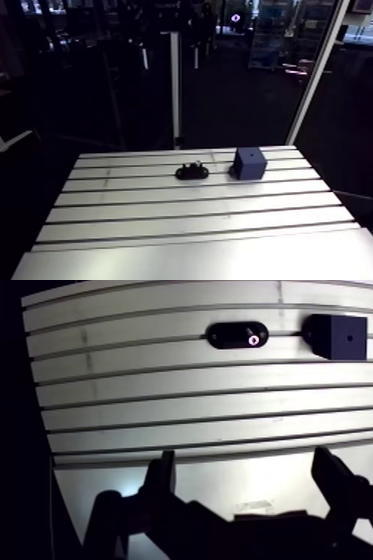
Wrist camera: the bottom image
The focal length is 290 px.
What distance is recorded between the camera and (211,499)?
22.35 inches

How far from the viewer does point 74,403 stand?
51.5cm

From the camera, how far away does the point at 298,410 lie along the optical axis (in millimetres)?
517

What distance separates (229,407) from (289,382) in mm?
119

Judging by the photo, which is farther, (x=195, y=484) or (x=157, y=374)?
(x=195, y=484)

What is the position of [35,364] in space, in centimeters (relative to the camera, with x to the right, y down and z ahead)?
(-28.8, -10.6, 48.3)

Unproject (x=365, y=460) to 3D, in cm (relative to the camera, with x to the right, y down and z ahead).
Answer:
(39.7, 8.8, 54.2)

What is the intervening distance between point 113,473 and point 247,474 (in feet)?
0.866

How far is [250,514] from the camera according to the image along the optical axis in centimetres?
58.8

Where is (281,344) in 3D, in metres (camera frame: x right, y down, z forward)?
(0.167, -0.134, 0.472)

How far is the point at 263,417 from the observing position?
521 mm

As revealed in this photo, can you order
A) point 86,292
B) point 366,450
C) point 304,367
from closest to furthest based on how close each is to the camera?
point 86,292, point 304,367, point 366,450

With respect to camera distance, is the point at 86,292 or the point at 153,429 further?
the point at 153,429

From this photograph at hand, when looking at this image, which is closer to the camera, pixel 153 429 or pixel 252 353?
pixel 252 353

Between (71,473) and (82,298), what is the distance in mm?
343

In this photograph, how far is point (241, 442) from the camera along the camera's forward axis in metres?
0.539

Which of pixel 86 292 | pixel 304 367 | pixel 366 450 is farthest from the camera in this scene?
pixel 366 450

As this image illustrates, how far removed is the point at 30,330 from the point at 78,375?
0.435ft

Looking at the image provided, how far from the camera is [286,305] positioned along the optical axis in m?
0.452

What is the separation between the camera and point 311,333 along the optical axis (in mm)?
452

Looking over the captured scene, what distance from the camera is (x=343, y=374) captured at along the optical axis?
0.488 m

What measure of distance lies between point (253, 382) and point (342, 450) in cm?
24.4

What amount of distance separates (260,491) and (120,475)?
0.948ft
